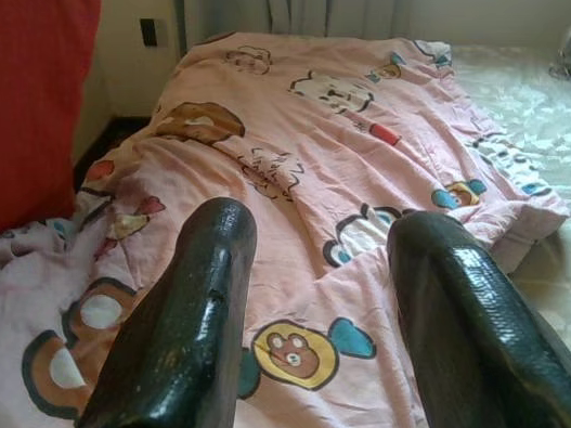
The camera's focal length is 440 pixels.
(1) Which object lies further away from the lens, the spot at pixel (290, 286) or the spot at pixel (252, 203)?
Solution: The spot at pixel (252, 203), by depth.
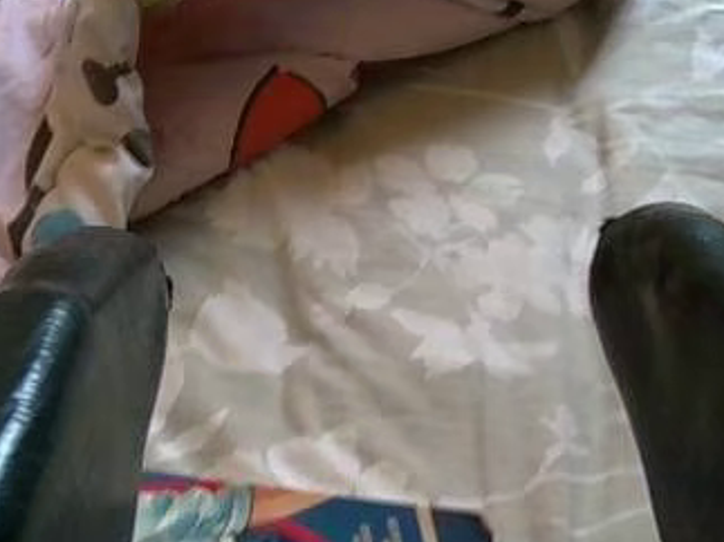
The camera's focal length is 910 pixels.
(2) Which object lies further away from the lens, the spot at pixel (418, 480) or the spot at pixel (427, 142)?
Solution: The spot at pixel (427, 142), by depth.
